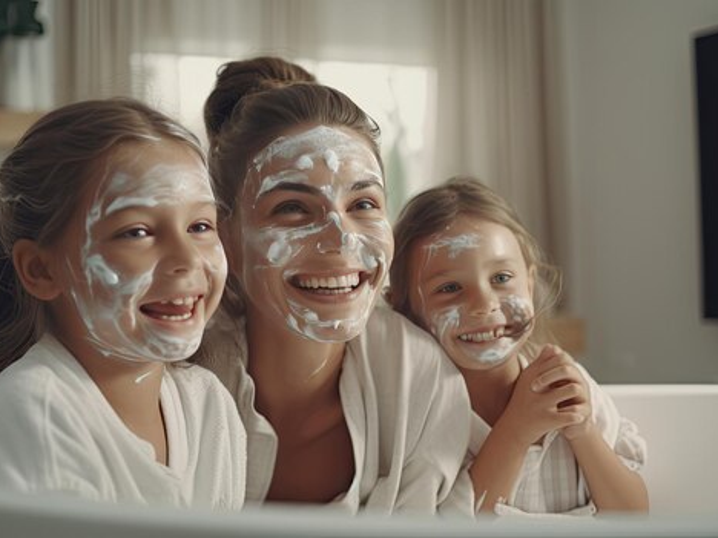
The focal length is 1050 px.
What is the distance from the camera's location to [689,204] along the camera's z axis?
12.5 ft

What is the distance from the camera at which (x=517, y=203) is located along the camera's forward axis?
4.19 metres

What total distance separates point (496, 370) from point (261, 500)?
0.88 feet

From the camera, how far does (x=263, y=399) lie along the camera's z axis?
36.2 inches

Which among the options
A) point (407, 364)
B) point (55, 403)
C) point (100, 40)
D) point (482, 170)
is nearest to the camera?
point (55, 403)

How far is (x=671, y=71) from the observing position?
12.7ft

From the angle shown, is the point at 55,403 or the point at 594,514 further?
the point at 594,514

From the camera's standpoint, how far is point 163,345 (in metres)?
0.74

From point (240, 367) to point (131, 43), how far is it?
291cm

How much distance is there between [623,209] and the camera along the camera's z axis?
13.6 feet

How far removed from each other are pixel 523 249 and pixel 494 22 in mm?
3334

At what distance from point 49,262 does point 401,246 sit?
393mm

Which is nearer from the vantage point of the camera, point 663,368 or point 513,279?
point 513,279

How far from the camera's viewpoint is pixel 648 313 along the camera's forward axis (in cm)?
403

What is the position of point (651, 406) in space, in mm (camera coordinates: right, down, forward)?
(346, 164, 1262)

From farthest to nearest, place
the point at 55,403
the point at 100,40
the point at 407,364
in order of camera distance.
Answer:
the point at 100,40
the point at 407,364
the point at 55,403

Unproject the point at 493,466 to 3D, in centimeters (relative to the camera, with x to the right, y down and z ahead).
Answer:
(12, 18, 95)

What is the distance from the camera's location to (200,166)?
2.56 ft

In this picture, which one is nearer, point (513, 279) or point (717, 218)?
point (513, 279)

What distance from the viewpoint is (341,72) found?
400cm

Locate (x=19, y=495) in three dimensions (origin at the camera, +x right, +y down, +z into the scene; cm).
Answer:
(-16, 11, 49)

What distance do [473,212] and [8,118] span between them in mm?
2285

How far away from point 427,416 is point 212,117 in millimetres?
354
